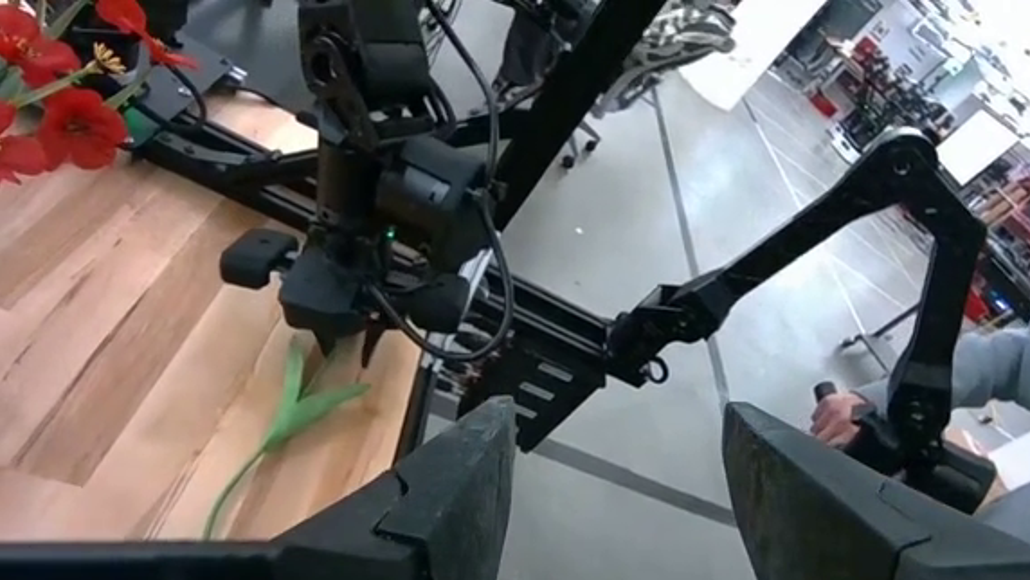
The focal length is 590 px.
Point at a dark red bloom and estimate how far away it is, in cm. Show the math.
Location: (80, 128)
Endpoints: (82, 89), (82, 168)
Size in pixels = 168 - 89 = 79 px
Actual size ~ 3.3 cm
Depth = focal length * actual size / size in pixels = 590 * 3.3 / 79 = 24.6 cm
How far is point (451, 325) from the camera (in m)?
0.463
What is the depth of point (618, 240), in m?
2.878
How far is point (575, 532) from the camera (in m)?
1.646
